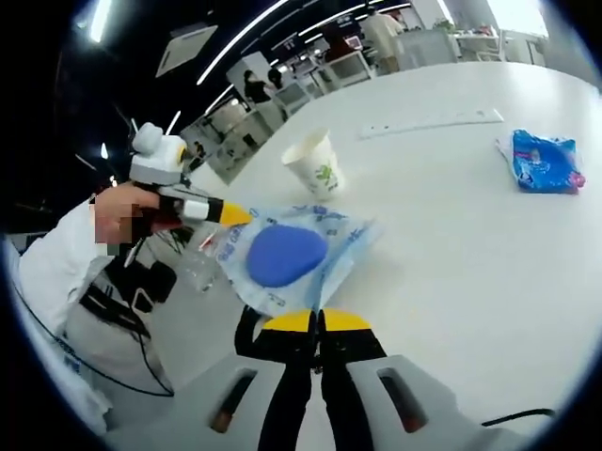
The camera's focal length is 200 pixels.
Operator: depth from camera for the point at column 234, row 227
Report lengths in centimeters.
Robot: About 26.1 centimeters.
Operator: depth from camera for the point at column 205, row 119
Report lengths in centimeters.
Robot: About 443.5 centimeters.
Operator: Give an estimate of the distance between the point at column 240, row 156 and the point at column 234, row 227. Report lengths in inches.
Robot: About 182.8 inches.
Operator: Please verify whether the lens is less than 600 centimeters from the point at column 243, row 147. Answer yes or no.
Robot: Yes.
